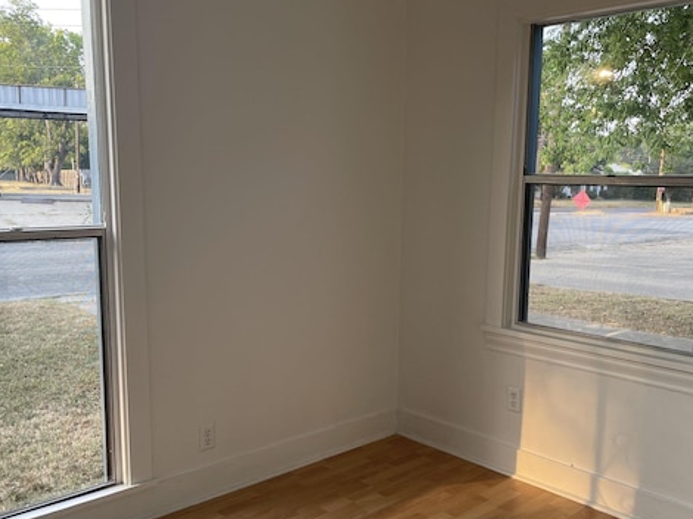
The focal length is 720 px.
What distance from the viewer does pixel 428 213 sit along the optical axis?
11.9ft

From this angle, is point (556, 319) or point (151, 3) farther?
point (556, 319)

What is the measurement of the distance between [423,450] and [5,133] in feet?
7.84

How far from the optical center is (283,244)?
3.27 m

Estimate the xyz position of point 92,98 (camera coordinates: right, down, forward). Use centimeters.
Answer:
(-92, -58, 265)

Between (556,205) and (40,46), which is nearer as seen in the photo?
(40,46)

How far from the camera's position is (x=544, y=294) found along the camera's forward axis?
128 inches

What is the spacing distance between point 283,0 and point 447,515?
2.30 meters

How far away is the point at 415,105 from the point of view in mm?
3634

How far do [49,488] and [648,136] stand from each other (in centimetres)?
268

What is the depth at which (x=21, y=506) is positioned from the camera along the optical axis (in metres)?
2.62

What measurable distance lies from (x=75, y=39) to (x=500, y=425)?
245 cm

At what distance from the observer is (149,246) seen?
2.82 meters

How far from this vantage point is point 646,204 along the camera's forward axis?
285cm

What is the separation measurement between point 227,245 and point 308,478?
1146 millimetres

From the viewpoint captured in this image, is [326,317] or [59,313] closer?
[59,313]

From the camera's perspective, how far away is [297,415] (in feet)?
11.2

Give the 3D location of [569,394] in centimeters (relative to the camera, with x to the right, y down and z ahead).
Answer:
(99, 60, 310)

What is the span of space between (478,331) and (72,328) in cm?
183

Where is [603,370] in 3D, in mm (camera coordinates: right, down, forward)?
(1089, 471, 2971)

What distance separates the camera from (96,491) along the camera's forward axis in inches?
110
